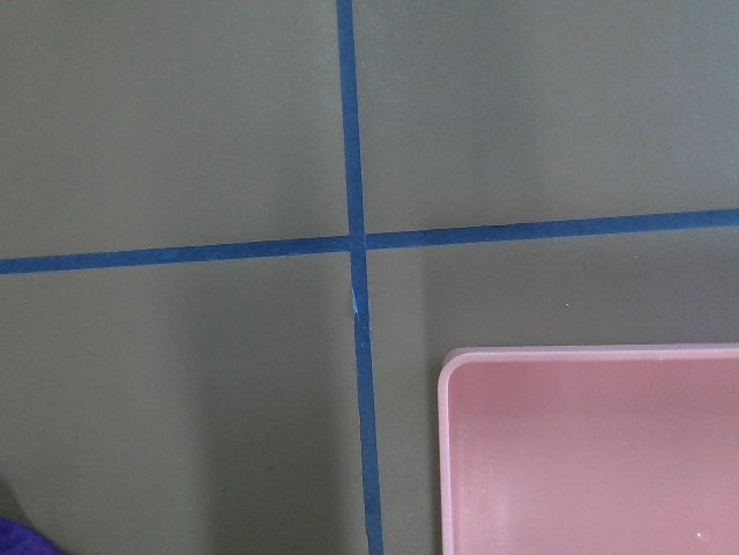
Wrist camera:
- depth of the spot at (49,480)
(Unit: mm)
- Roughly 349 millimetres.
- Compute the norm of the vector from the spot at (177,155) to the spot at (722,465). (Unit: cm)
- Roughly 38.1 centimetres.
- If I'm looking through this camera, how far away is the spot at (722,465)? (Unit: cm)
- Roughly 30.9 centimetres.
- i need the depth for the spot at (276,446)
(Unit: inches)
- Roughly 13.4 inches.
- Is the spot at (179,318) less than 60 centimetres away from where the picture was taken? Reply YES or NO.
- YES.
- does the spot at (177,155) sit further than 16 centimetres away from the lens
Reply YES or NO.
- YES.
